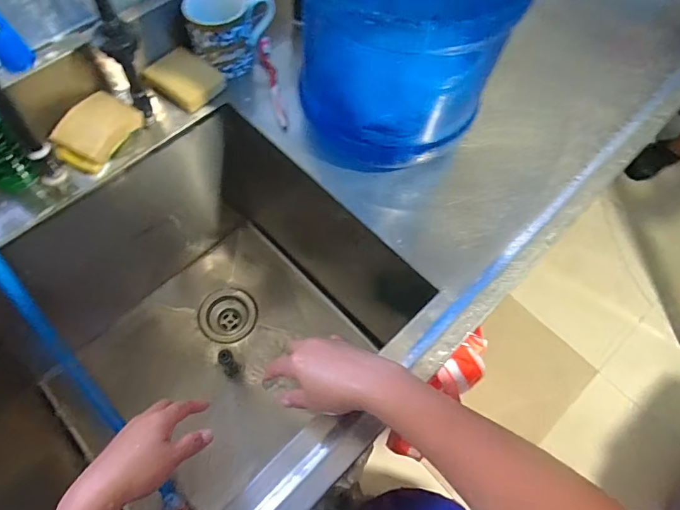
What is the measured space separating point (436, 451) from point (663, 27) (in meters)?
0.952

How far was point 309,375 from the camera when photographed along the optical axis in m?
0.429

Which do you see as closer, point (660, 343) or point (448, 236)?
point (448, 236)

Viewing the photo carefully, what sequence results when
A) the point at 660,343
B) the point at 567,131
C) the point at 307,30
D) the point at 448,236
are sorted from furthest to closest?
the point at 660,343 > the point at 567,131 > the point at 448,236 > the point at 307,30

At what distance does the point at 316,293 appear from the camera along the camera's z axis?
3.042ft

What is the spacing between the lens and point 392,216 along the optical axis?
63.2 centimetres

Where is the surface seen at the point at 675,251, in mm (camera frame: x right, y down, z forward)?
(1174, -12, 1676)

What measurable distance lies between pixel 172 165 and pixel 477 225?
564 mm

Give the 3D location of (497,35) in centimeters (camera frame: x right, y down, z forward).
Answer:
(17.5, -24.7, 52.1)

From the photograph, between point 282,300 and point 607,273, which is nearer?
point 282,300

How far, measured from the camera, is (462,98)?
569 millimetres

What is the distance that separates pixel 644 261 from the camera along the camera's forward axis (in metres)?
1.680

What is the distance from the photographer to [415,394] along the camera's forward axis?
1.279 ft

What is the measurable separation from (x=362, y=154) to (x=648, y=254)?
1526mm

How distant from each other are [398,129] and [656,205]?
1620 mm

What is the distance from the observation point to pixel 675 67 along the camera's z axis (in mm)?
791

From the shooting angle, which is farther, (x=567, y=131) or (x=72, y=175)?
(x=567, y=131)

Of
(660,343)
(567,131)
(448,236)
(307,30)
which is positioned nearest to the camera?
(307,30)

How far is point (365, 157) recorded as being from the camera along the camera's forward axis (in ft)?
2.006

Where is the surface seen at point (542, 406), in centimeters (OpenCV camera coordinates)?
(67.2, 50.7, 155.6)

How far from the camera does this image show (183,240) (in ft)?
2.983

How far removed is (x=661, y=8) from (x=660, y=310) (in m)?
1.013

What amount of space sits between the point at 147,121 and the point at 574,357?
4.631 ft
